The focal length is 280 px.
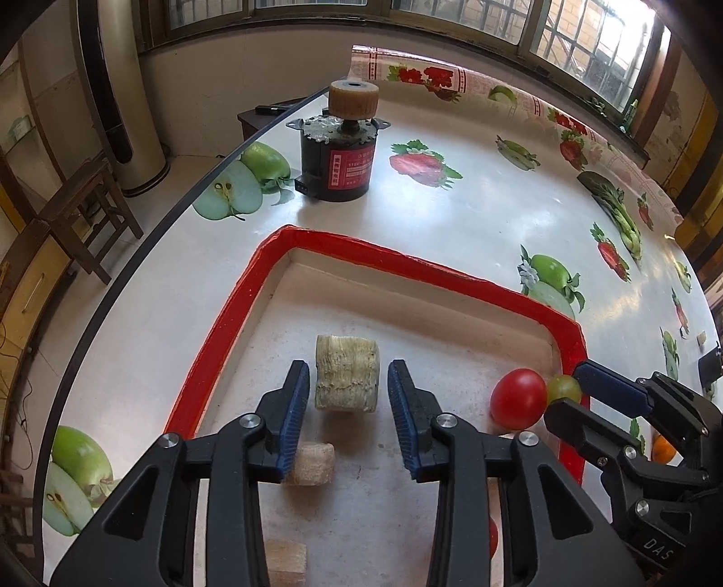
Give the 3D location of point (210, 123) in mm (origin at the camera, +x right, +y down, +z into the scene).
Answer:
(-819, -1031, 1285)

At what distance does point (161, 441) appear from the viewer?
0.064 metres

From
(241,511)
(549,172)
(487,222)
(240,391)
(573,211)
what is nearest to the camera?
(241,511)

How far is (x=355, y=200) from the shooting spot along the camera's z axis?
0.713ft

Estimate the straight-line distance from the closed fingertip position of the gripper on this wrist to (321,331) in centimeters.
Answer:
3.0

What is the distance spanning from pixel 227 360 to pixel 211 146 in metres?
1.828

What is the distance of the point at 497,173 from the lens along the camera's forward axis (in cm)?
26.9

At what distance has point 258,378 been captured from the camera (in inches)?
5.36

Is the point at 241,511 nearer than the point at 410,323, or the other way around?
the point at 241,511

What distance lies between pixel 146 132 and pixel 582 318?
196.1cm

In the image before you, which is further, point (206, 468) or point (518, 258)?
point (518, 258)

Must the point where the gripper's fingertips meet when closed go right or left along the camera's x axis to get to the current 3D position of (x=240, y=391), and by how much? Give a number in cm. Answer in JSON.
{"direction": "left", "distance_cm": 5.5}

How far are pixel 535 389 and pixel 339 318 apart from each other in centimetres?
11.4

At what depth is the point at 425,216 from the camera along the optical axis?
0.213 metres

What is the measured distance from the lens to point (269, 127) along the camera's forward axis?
0.840 ft

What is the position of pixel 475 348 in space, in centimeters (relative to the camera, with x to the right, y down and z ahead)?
(7.7, 3.1, 15.3)

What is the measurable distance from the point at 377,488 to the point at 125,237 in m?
1.647

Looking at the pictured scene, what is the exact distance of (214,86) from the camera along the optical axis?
105.7 cm

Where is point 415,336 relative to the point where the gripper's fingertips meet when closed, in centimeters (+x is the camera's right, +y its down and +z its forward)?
(3.9, -1.2, 2.4)

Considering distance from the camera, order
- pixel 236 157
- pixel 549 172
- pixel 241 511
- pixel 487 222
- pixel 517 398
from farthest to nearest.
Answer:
pixel 549 172 → pixel 487 222 → pixel 236 157 → pixel 517 398 → pixel 241 511

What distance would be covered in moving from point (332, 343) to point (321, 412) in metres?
0.040

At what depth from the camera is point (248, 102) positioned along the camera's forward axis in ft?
3.744

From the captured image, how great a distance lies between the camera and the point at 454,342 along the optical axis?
0.506 feet

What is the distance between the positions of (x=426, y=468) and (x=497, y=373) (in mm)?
105

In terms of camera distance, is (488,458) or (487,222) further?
(487,222)

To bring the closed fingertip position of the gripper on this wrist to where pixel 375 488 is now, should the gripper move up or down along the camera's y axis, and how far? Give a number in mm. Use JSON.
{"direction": "down", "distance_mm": 58}

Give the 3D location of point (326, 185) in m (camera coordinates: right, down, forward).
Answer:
(-0.015, -0.084, 0.199)
